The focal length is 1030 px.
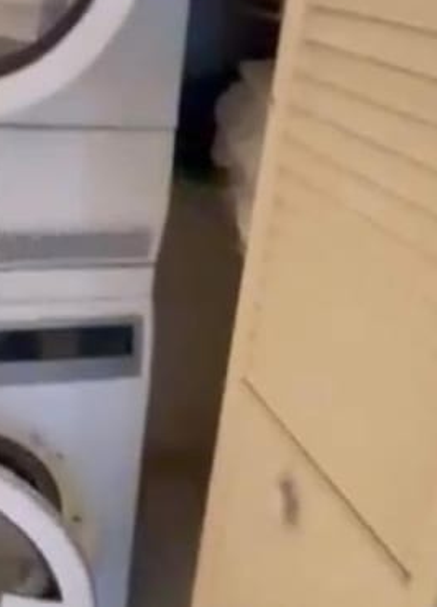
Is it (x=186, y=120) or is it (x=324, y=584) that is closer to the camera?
(x=324, y=584)

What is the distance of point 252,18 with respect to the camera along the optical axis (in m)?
1.35

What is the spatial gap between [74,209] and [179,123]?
0.29 meters

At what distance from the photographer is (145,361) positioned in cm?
125

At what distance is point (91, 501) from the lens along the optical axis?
4.26 feet

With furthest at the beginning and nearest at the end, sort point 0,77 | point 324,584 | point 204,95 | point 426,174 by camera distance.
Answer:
point 204,95 → point 0,77 → point 324,584 → point 426,174

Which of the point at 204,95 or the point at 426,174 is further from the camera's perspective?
the point at 204,95

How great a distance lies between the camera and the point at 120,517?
134cm

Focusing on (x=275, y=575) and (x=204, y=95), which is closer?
(x=275, y=575)

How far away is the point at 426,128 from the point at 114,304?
2.02 feet

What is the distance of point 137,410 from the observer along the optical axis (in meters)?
1.27

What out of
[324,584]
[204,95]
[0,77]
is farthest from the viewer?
[204,95]

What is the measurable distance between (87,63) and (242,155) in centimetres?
26

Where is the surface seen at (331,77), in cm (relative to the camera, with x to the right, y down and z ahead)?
(8, -17, 79)

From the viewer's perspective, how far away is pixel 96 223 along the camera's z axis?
1.16m

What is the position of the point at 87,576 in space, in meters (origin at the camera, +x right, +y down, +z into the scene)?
(-0.16, 0.33, 1.24)

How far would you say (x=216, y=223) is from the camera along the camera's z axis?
1813 mm

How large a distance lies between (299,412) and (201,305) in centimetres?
107

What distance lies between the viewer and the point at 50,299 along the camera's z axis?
3.89ft

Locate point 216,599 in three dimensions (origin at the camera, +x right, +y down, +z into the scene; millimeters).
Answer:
(-4, 296, 1040)

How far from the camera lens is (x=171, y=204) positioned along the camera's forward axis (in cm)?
175

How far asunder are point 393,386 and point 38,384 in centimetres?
60

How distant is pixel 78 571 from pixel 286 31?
0.70m
